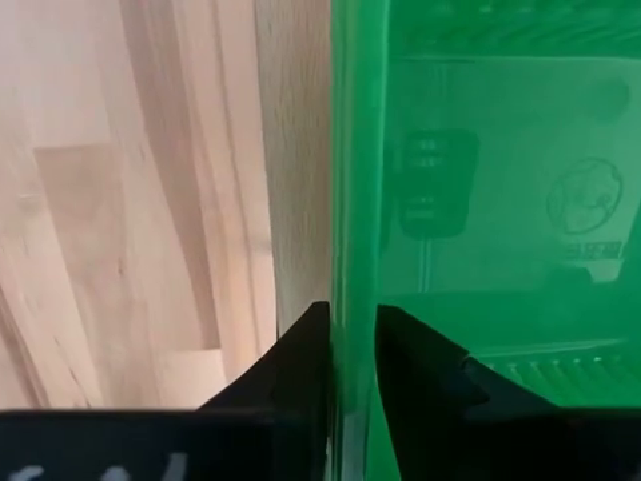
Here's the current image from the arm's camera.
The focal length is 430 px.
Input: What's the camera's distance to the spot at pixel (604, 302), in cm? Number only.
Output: 20.2
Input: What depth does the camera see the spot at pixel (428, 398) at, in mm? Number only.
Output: 70
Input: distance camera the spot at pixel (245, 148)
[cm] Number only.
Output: 27.0
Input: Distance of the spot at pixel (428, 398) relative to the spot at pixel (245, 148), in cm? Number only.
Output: 22.6
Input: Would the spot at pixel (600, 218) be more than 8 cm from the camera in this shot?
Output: yep
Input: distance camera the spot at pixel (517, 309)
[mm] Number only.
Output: 196
